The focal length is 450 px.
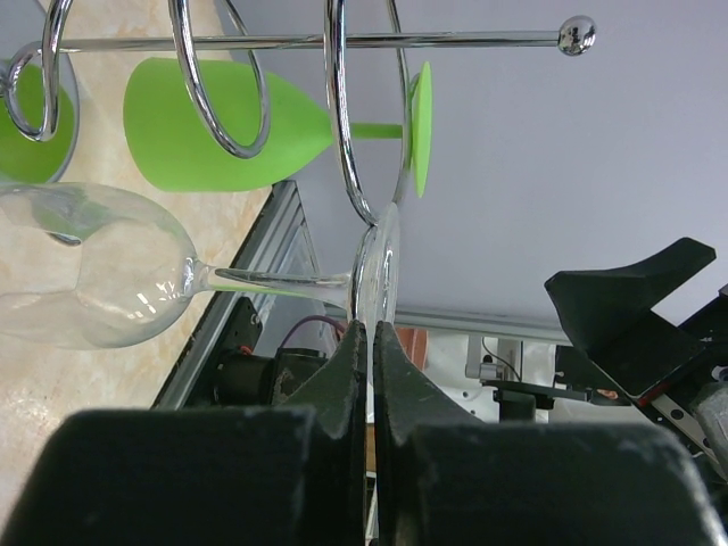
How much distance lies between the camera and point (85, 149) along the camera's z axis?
0.315m

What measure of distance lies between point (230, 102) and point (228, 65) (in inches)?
1.28

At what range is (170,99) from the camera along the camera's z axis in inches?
9.67

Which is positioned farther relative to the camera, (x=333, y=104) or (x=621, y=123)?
(x=621, y=123)

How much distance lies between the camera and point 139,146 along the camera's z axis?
0.252 meters

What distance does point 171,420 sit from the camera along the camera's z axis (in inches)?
1.33

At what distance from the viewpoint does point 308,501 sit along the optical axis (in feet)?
0.131

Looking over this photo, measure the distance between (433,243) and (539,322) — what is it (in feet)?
0.855

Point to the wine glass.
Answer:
(91, 267)

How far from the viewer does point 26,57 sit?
8.80 inches

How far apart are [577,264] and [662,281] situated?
0.447 m

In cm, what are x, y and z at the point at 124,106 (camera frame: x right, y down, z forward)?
(-13.9, -9.5, 24.9)

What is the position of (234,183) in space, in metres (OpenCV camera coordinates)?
(-0.084, -0.056, 0.277)

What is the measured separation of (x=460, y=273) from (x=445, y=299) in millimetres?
78

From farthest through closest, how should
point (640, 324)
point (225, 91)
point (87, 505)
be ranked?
point (640, 324) > point (225, 91) > point (87, 505)

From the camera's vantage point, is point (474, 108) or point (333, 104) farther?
point (474, 108)

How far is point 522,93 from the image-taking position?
1.685ft

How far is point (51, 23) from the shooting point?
167mm
